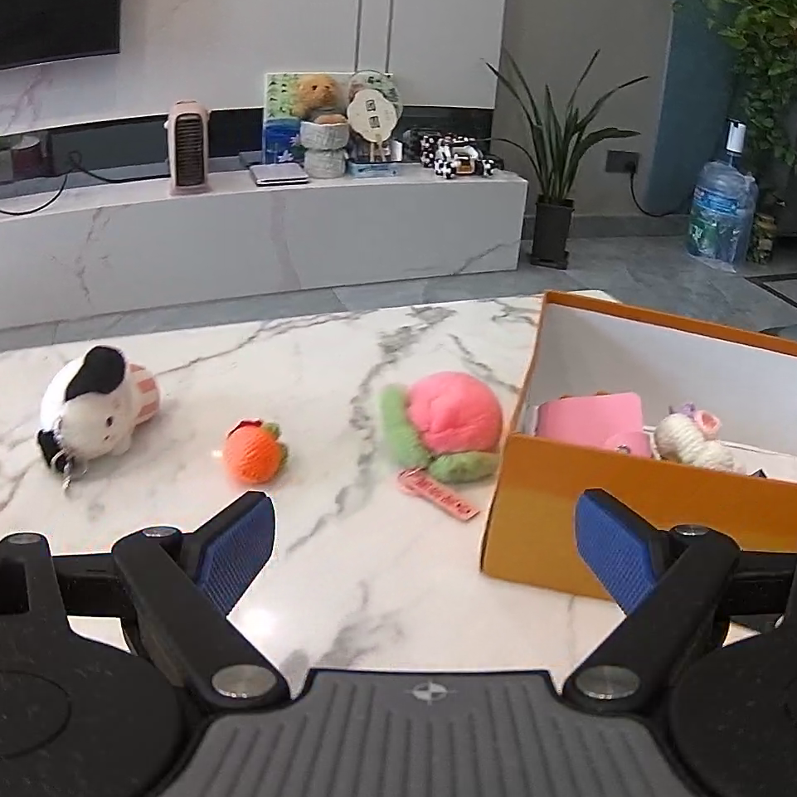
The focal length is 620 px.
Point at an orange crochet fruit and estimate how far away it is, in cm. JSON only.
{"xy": [251, 449], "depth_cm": 42.0}
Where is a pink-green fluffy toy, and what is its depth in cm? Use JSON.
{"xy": [440, 423], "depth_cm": 44.2}
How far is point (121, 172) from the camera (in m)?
1.577
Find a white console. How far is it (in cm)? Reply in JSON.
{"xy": [109, 247], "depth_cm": 141.1}
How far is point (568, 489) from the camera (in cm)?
32.9
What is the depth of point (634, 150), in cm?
228.0
